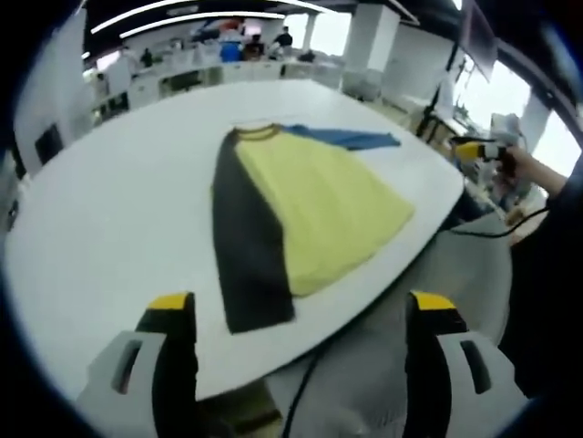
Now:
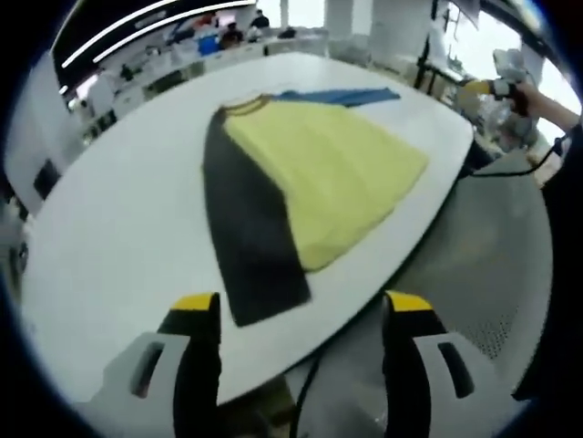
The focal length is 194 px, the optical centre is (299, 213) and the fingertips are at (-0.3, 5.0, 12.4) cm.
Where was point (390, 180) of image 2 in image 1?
[376, 227]
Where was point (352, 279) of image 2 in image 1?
[330, 307]
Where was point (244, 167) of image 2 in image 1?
[249, 193]
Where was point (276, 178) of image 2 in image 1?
[276, 209]
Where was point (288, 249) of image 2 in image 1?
[280, 275]
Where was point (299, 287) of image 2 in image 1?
[286, 307]
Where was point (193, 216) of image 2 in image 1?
[197, 228]
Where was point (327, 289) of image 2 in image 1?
[310, 312]
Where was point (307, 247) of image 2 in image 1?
[297, 276]
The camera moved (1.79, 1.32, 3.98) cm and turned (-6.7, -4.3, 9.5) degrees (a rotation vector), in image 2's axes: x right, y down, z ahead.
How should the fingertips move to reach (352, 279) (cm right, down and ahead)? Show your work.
In image 1: (330, 307)
Lens distortion: small
Without the rotation = (330, 307) rotated by (6.7, 4.3, -9.5) degrees = (356, 275)
Parallax in x = 356 - 352 = 4 px, too small to triangulate
Depth ≈ 19.8 cm
Right of the camera ≈ 5.7 cm
Down from the camera ≈ 7.2 cm
Offset = (right, down, depth) - fingertips = (5.7, 7.2, 19.8) - (-0.3, 5.0, 12.4) = (6.0, 2.2, 7.4) cm
If I closed now, would that point be between the fingertips? no
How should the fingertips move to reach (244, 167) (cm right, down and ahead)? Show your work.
In image 1: (249, 193)
Lens distortion: too large to triangulate
Depth ≈ 28.6 cm
Right of the camera ≈ -8.5 cm
Down from the camera ≈ -7.2 cm
Offset = (right, down, depth) - fingertips = (-8.5, -7.2, 28.6) - (-0.3, 5.0, 12.4) = (-8.2, -12.2, 16.2) cm
If I closed now, would that point be between the fingertips? no
